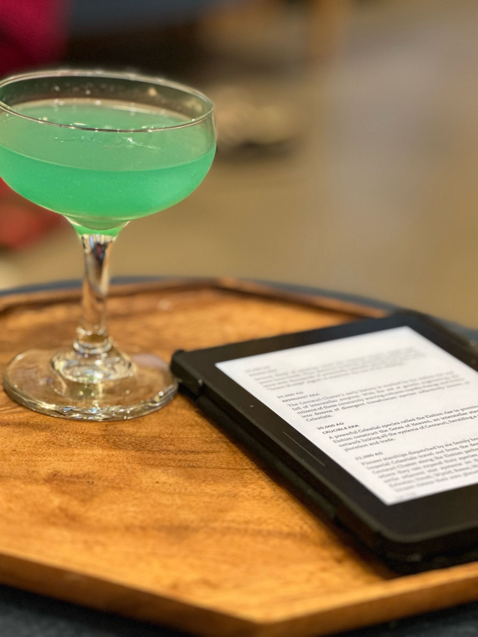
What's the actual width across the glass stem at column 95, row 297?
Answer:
1.0 centimeters.
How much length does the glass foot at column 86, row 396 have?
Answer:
7.1 centimeters.
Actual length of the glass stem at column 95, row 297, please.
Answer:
5.1 centimeters.
